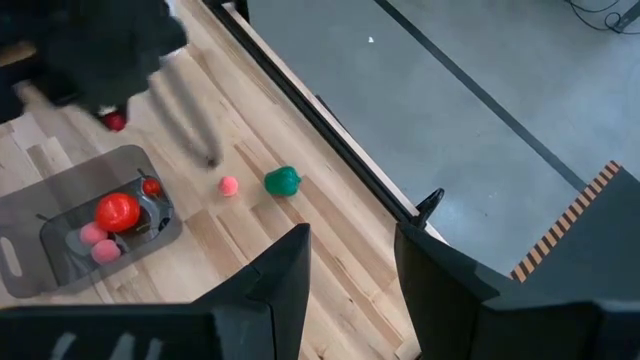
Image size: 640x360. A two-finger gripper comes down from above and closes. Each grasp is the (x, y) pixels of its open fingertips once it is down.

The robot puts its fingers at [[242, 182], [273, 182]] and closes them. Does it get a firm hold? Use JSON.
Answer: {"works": false, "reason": "misses"}

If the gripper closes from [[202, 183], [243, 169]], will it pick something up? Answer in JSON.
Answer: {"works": false, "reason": "slips"}

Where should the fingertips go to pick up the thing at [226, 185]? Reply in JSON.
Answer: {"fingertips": [[214, 193], [243, 183]]}

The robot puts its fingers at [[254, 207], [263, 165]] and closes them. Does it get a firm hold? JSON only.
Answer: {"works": false, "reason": "slips"}

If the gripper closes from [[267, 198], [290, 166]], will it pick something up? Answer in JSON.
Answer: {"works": true}

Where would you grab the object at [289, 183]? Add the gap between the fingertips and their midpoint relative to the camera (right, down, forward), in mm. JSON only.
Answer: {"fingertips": [[282, 165], [286, 207]], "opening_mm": 77, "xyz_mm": [-70, 7, 536]}

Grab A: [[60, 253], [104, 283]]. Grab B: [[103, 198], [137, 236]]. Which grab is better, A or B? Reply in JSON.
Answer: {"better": "B", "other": "misses"}

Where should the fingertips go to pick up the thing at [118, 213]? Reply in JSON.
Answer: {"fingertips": [[130, 186], [137, 241]]}

